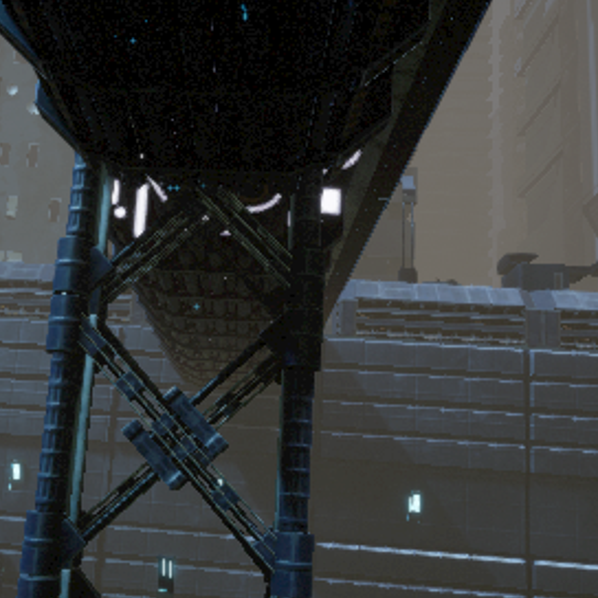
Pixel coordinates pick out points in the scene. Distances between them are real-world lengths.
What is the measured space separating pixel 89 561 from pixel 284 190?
15580 millimetres

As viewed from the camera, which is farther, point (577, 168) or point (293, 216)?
point (577, 168)

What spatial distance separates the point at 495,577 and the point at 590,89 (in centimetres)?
4512

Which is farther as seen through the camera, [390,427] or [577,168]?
[577,168]

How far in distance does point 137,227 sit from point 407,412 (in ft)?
44.7

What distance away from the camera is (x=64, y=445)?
711cm

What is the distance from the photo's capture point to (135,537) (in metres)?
19.3

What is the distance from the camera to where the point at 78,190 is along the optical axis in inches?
309

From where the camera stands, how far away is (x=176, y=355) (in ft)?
53.2

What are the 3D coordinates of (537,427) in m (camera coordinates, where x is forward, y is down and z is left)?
(21.30, 3.80, -6.61)

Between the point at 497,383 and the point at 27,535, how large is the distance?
17.1 metres

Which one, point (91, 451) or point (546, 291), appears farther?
point (546, 291)

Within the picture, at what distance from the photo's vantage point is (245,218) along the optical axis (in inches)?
311

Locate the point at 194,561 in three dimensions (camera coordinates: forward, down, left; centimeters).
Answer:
(1935, 756, 304)

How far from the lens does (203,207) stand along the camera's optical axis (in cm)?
790

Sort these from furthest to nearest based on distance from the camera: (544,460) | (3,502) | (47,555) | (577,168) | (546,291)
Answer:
(577,168)
(546,291)
(544,460)
(3,502)
(47,555)

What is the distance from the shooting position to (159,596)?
14689 millimetres

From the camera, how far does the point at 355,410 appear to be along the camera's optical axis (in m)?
21.0

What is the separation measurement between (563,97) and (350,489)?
48.8 metres

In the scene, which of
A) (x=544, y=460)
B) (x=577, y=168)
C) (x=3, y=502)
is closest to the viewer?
(x=3, y=502)

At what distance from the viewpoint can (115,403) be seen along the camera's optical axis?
20.6 m

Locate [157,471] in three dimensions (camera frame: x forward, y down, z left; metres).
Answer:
(7.08, 1.82, 1.50)

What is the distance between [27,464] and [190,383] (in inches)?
216
